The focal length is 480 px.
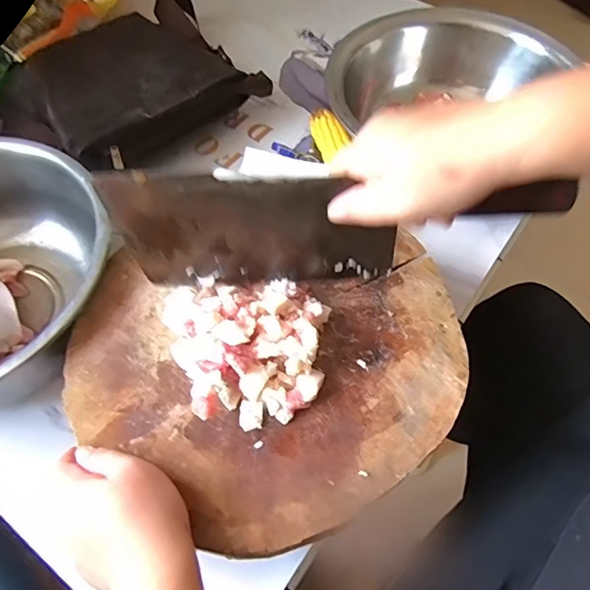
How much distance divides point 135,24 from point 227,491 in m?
0.665

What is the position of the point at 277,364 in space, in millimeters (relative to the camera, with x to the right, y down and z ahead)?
(-13, 51, 350)

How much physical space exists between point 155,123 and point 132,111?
0.032m

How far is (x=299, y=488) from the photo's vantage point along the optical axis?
0.324 meters

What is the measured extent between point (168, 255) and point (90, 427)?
0.448 ft

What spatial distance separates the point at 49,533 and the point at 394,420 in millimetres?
302

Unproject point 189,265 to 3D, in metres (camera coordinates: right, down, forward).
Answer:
(-0.081, -0.023, 0.370)

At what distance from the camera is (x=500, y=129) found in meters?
0.241

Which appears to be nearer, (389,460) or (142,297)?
(389,460)

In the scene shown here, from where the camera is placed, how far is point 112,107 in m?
0.569

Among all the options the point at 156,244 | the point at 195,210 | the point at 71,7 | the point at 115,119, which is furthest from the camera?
the point at 71,7

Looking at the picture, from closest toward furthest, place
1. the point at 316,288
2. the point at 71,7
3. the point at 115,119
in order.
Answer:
the point at 316,288
the point at 115,119
the point at 71,7

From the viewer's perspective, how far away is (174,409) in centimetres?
35.7

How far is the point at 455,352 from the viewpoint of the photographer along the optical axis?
376 mm

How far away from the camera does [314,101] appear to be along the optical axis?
2.213 ft

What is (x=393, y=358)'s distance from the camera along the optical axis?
373 millimetres

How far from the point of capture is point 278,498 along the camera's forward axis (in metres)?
0.321

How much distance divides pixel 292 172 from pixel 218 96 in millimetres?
130

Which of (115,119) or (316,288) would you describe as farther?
(115,119)

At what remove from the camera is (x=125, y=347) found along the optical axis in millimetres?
384

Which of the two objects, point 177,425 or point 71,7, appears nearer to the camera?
point 177,425

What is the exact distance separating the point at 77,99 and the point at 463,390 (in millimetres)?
529

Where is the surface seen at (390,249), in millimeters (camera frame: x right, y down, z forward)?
(71, -34, 354)
